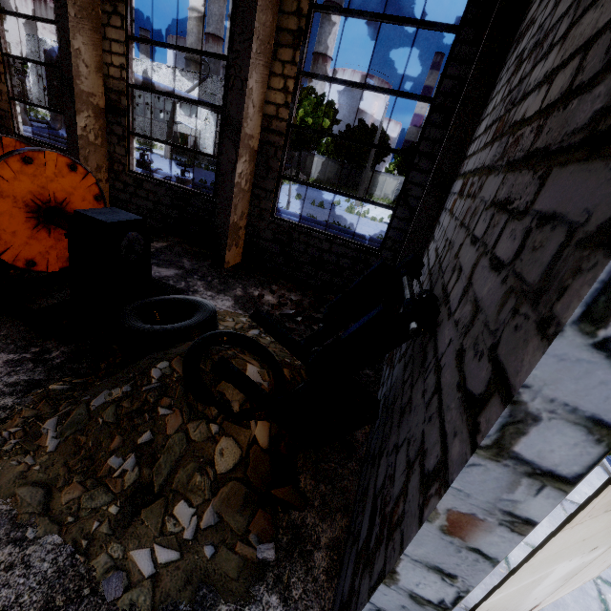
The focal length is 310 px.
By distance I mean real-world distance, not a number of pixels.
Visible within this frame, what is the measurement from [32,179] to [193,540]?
5309 millimetres

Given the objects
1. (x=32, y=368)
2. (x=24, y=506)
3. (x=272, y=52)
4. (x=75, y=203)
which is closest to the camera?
(x=24, y=506)

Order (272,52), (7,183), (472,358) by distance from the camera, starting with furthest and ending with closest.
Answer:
(272,52) > (7,183) > (472,358)

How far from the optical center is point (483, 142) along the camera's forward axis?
366 cm

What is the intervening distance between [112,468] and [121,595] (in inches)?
38.6

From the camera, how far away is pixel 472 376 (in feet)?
4.41

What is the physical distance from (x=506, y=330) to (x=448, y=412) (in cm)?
51

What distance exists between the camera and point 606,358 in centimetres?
84

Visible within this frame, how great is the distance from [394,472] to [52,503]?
109 inches

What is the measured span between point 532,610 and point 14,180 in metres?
7.46

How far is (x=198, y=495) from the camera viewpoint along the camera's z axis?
271 centimetres

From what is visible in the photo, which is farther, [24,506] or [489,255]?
[24,506]

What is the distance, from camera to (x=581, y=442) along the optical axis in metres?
0.94

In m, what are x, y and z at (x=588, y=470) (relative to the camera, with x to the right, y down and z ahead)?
(0.89, 0.52, 0.96)

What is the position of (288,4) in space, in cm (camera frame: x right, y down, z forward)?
(-33, -588, 597)

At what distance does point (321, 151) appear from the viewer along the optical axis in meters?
56.9

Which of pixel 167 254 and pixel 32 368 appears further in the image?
pixel 167 254

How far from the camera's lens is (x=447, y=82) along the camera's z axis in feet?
18.3

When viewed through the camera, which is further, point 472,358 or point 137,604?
point 137,604

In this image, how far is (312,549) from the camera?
105 inches

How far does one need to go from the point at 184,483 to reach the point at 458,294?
2.80 m

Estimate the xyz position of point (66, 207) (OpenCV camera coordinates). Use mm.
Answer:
(-3994, -1634, 5102)

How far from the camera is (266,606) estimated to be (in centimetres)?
227
